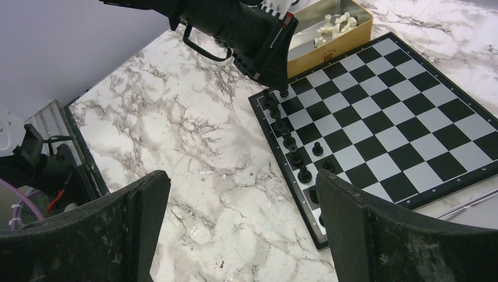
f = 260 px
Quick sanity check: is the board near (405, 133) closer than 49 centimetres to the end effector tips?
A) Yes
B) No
A)
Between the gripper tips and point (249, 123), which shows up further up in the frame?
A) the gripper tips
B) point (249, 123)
B)
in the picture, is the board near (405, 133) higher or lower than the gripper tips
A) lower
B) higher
B)
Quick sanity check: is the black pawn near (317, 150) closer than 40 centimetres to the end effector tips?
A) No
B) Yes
B)
